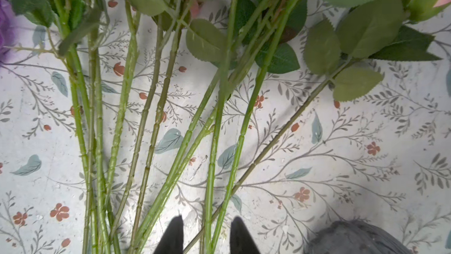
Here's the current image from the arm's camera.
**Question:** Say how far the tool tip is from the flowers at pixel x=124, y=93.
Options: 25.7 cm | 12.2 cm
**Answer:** 12.2 cm

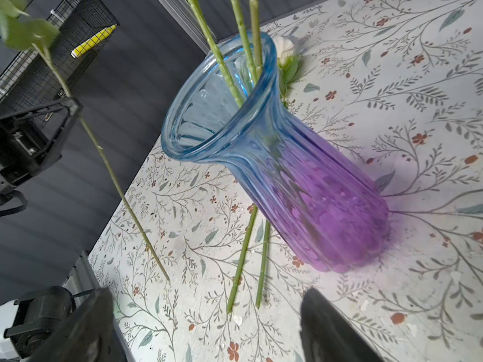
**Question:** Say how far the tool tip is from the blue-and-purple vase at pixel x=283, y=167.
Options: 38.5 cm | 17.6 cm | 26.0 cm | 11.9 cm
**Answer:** 11.9 cm

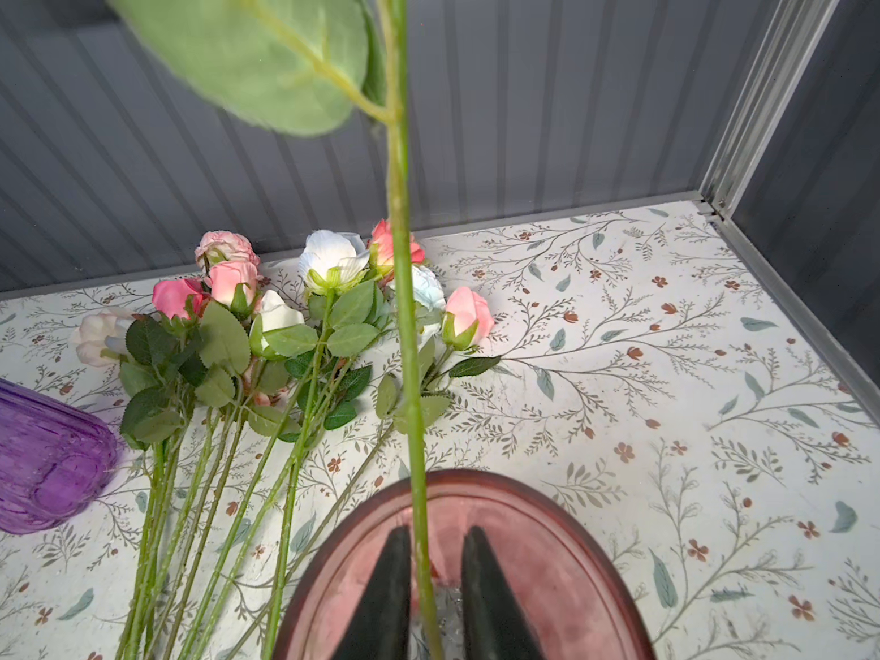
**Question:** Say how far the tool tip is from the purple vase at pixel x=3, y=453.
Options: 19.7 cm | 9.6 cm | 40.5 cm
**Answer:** 40.5 cm

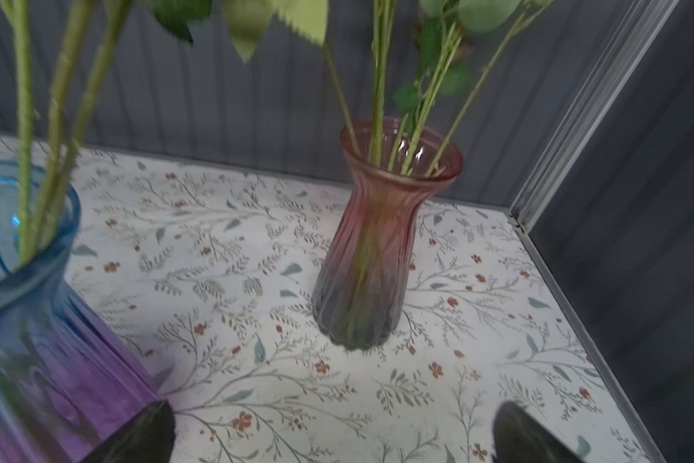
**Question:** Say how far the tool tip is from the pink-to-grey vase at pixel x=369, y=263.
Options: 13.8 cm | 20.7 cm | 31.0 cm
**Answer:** 20.7 cm

